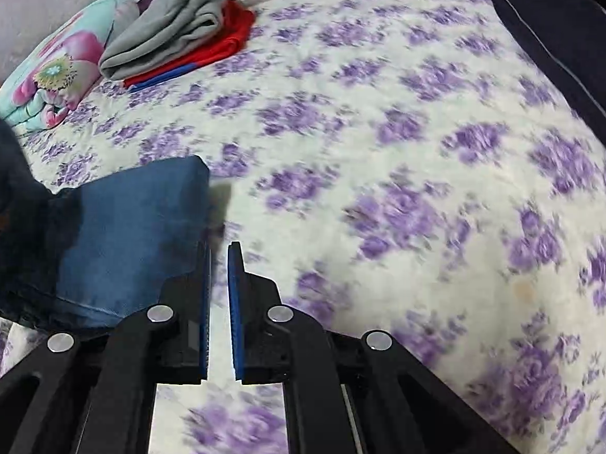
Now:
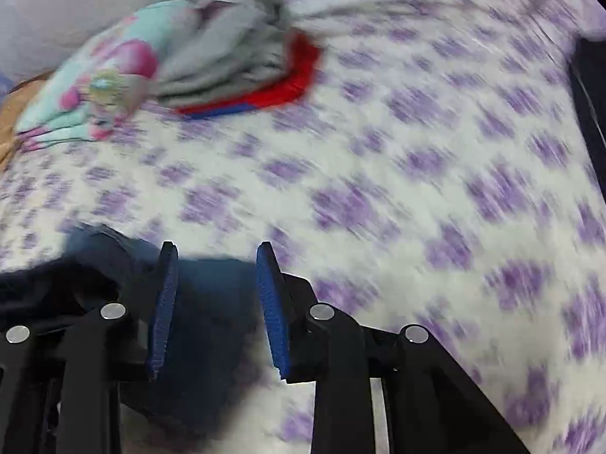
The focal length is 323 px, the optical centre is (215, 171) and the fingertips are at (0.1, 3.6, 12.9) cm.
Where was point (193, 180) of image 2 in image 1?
[146, 131]
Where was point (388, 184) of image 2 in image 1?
[328, 92]
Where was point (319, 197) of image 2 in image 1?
[265, 114]
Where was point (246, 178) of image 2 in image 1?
[195, 116]
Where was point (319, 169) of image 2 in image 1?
[261, 94]
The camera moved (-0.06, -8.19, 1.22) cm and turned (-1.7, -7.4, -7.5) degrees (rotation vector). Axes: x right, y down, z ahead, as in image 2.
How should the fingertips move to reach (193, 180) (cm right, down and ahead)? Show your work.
Same point in image 1: (146, 131)
Lens distortion: small
With the camera's turn undone = (146, 131) rotated by (1.7, 7.4, 7.5) degrees = (195, 116)
Parallax in y = 116 − 180 = -64 px
Pixels from centre = 116 − 171 = -55 px
Depth = (focal length × move down − pixels from centre × move ahead) ÷ parallax = (323 × (-8.19) − (-55) × 1.22) ÷ (-64) = (-2645.37 − (-67.1)) ÷ (-64) = -2578.27 ÷ (-64) = 40.3 cm
Right of the camera = (x − centre x) × depth ÷ focal length = (193 − 215) × 40.3 ÷ 323 = -2.7 cm
Down from the camera = (y − centre y) × depth ÷ focal length = (180 − 171) × 40.3 ÷ 323 = 1.1 cm
From the fingertips = (right, down, depth) − fingertips = (-2.7, 1.1, 40.3) − (0.1, 3.6, 12.9) = (-2.8, -2.5, 27.4) cm
Would closing now pinch that exact spot? no
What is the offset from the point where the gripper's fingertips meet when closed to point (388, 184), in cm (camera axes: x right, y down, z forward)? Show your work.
Same point in image 1: (328, 92)
Lens distortion: too large to triangulate
Depth by eye ≈ 26.6 cm
Right of the camera ≈ 15.9 cm
Down from the camera ≈ 1.2 cm
From the fingertips = (right, down, depth) − fingertips = (15.9, 1.2, 26.6) − (0.1, 3.6, 12.9) = (15.8, -2.4, 13.7) cm
Would closing now pinch that exact spot? no
